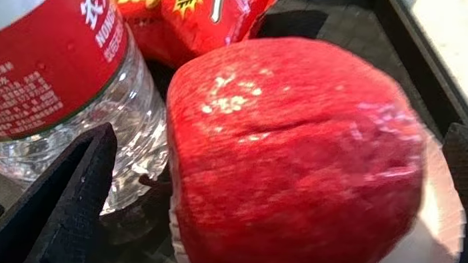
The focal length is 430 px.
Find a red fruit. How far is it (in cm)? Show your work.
Pixel: (297, 132)
Edges: (172, 176), (422, 155)
Size in pixels = √((422 - 172)² + (176 - 155)²) = 251 px
Physical size ≈ 6.6 cm
Distance from the camera = focal length · physical size / size in pixels = 430 · 6.6 / 251 = 11.3 cm
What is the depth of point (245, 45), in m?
0.12
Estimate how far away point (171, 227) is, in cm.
16.0
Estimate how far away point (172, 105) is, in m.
0.12
